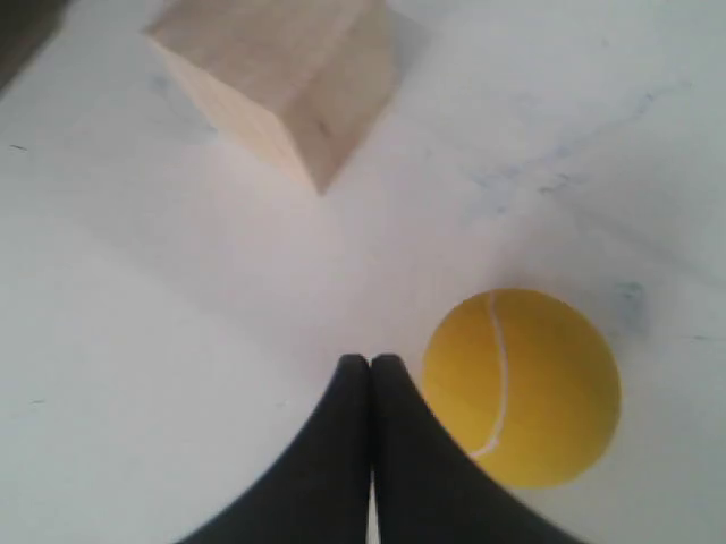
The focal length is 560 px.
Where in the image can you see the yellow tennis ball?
[522, 385]

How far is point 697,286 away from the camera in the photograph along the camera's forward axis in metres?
0.22

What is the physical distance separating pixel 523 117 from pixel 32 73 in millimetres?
242

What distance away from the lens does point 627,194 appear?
0.763 feet

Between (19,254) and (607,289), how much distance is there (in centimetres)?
25.1

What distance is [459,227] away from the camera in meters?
0.23

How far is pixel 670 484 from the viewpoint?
19.5cm

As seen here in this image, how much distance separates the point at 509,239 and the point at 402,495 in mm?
176

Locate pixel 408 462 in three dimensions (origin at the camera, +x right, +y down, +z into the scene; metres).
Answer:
(0.006, 0.029, 0.076)

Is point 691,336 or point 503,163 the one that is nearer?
point 691,336

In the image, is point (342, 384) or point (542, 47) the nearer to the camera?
point (342, 384)

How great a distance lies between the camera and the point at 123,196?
256 millimetres

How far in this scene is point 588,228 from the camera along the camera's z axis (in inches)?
9.03

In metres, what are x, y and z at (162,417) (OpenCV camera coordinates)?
(-0.078, 0.067, 0.221)

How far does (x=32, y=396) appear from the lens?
0.754 ft

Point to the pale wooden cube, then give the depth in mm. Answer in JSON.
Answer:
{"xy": [277, 75], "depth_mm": 190}

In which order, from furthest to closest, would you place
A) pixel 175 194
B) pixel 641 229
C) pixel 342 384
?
pixel 175 194 → pixel 641 229 → pixel 342 384

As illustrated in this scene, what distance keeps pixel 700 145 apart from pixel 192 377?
0.757 feet

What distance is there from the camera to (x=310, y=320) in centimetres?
22.7
